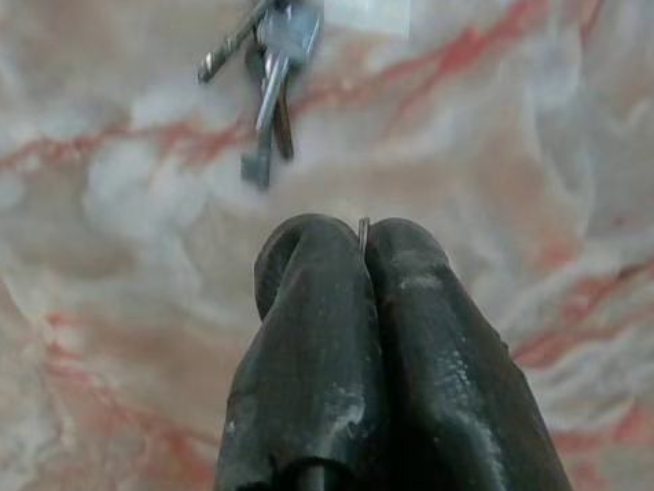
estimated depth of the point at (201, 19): 8 inches
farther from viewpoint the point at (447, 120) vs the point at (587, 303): the point at (587, 303)
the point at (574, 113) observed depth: 9 inches
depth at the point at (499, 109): 9 inches
